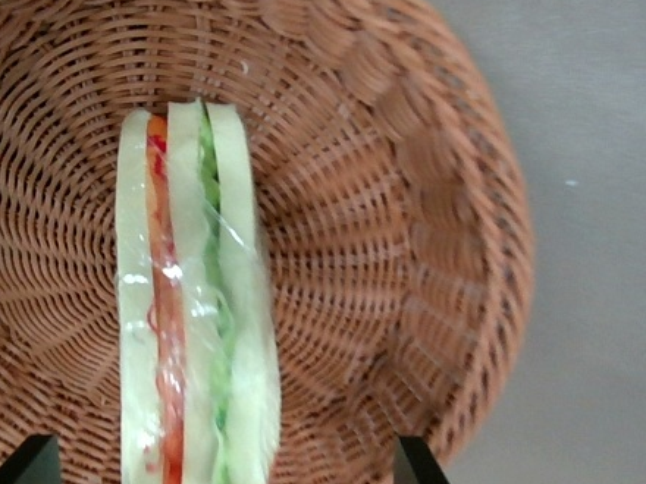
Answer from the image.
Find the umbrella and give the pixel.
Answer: No umbrella in view, so I can't say.
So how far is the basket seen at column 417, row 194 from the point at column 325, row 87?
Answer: 5.7 centimetres
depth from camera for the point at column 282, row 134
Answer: 23.6 centimetres
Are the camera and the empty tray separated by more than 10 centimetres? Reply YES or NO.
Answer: This photo doesn't show any empty tray.
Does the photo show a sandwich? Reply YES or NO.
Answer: YES
